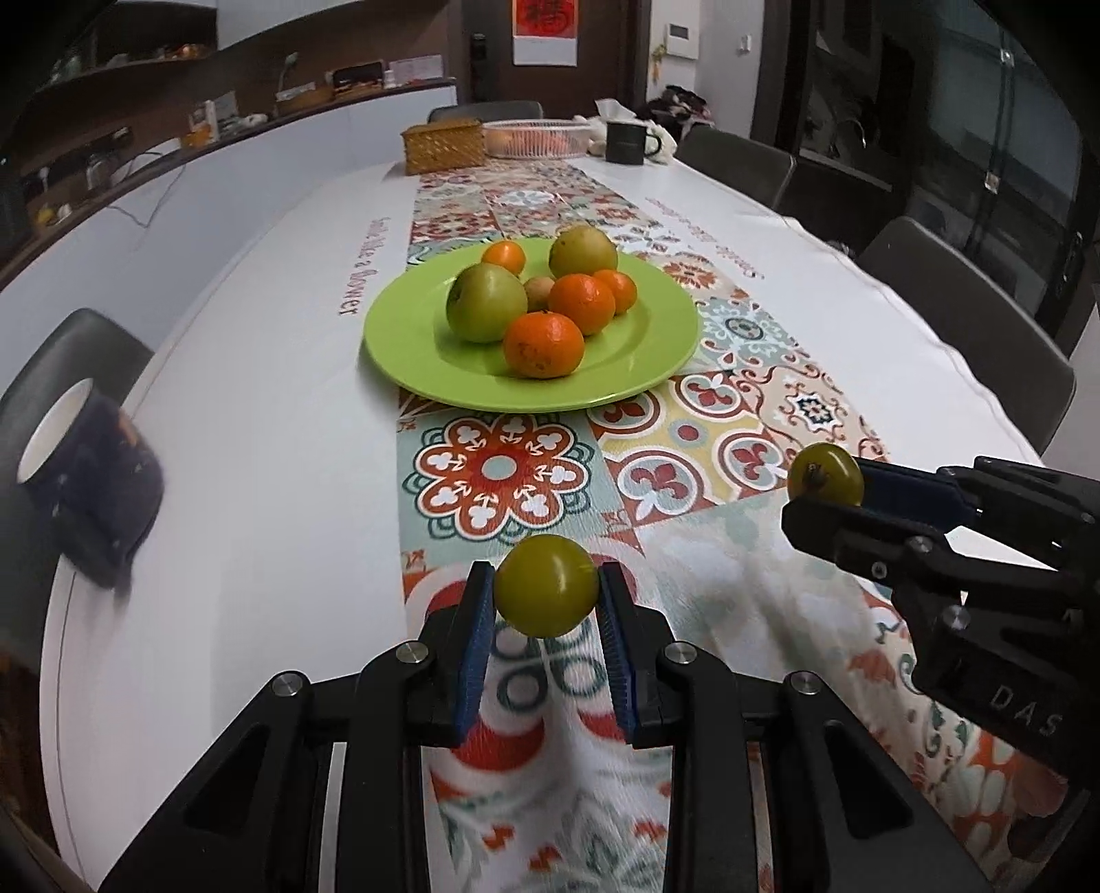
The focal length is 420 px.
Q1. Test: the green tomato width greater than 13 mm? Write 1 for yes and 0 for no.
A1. 1

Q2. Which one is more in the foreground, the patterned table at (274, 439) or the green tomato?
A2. The green tomato

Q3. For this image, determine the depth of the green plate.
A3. Roughly 227 mm

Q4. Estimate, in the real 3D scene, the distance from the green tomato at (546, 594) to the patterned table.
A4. Roughly 194 mm

